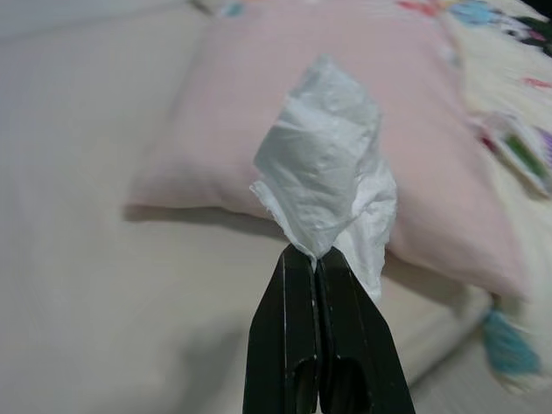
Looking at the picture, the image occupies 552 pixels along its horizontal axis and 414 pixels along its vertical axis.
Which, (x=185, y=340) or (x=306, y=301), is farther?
(x=185, y=340)

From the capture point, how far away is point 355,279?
0.282ft

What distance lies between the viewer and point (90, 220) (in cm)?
44.2

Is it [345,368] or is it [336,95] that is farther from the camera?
[336,95]

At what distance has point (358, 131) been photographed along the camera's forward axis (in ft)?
0.36

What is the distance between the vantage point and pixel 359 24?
0.45 metres

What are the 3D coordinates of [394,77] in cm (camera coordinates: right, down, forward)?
(13.3, -14.6, 39.9)

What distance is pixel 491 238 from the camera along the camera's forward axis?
1.104 feet

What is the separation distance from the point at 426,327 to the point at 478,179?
0.545 feet

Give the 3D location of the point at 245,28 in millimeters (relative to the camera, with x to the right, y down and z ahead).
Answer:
(-39, -227, 450)

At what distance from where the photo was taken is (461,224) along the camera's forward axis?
13.09 inches

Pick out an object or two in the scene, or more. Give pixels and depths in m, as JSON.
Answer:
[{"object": "crumpled white tissue", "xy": [329, 184], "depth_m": 0.098}]

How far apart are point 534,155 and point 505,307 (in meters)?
0.21

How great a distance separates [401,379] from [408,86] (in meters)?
0.39

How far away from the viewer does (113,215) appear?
44.4 cm

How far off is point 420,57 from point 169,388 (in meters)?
0.45

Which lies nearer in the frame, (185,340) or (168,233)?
(185,340)

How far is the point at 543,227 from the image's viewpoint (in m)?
0.42
